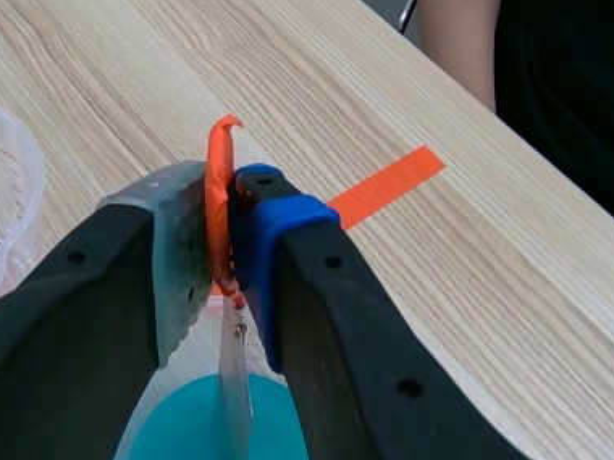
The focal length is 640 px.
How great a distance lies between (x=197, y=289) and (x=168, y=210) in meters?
0.02

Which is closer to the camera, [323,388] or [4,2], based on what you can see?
[323,388]

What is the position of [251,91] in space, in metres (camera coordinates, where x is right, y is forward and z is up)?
(-0.035, 0.392, 0.087)

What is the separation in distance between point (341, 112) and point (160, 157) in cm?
11.8

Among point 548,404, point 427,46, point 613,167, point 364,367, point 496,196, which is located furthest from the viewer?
point 427,46

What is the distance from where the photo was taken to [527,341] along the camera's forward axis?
1.100 ft

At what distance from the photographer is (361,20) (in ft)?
1.47

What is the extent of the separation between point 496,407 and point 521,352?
0.113 feet

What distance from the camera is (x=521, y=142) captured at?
1.356ft

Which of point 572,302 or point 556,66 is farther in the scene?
point 556,66

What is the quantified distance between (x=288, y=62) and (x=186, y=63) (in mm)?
67

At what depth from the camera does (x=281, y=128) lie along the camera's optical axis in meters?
0.38

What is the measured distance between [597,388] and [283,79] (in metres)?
0.25

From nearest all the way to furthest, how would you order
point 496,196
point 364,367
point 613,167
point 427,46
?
point 364,367
point 496,196
point 613,167
point 427,46

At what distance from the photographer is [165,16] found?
41.2cm

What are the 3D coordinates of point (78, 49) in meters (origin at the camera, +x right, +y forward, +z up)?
(-0.143, 0.381, 0.113)

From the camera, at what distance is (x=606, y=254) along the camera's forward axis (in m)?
0.38

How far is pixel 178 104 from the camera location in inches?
14.72

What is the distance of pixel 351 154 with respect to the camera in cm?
38.0

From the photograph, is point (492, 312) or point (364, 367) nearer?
point (364, 367)

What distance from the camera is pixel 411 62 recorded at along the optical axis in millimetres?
435

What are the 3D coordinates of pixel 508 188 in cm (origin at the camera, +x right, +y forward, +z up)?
(12.2, 38.9, 2.6)

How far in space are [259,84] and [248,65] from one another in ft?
0.06
